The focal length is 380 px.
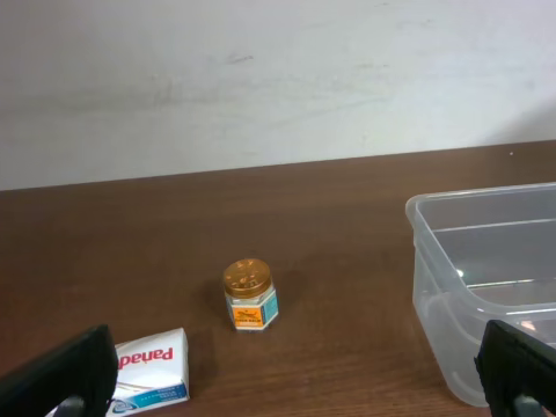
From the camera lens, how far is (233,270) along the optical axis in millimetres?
310

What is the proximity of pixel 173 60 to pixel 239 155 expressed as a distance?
16.9 cm

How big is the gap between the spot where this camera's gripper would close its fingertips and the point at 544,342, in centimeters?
16.8

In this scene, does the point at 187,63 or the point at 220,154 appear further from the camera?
the point at 220,154

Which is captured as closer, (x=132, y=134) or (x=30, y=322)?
(x=30, y=322)

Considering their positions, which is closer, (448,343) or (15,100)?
(448,343)

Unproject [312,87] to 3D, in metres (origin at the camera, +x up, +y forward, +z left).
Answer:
(0.184, 0.569, -0.052)

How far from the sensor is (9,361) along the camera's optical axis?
322 millimetres

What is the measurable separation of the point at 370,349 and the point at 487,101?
1.582ft

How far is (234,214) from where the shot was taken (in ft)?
1.618

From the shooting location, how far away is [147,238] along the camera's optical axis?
0.467 m

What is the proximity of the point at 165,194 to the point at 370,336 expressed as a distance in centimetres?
38.4

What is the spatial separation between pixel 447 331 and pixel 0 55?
0.658 m

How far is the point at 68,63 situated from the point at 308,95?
1.141 ft

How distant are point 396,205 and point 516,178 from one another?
0.609 feet

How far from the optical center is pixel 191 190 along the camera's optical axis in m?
0.573

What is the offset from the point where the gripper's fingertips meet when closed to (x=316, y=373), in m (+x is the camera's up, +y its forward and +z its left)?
(-0.088, 0.181, -0.024)

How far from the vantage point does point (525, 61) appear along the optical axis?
1.815 feet

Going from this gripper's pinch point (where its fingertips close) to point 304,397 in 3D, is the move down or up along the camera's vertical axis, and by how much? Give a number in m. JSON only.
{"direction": "down", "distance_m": 0.098}

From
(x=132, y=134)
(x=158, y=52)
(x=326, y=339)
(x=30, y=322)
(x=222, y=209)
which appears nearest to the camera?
(x=326, y=339)

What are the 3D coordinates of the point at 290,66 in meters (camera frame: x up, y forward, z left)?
(0.210, 0.555, -0.018)

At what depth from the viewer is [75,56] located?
0.549 metres

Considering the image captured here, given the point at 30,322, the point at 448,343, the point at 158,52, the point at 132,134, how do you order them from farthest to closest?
the point at 132,134
the point at 158,52
the point at 30,322
the point at 448,343

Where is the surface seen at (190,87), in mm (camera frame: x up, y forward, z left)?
(180, 569, 129)

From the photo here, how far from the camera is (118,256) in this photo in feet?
1.438

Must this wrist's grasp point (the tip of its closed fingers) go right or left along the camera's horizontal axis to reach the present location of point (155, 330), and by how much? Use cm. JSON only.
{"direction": "left", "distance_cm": 11.1}

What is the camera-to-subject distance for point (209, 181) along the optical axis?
59.3 cm
